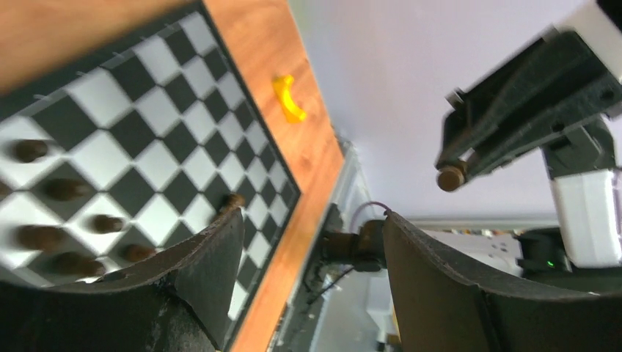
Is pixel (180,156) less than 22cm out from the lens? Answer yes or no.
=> No
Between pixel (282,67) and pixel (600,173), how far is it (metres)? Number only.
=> 0.456
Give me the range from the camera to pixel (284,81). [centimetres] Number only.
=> 51.2
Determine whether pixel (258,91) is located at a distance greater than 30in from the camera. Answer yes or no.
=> No
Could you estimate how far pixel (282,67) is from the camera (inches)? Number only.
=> 21.6
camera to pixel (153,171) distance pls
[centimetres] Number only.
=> 28.9
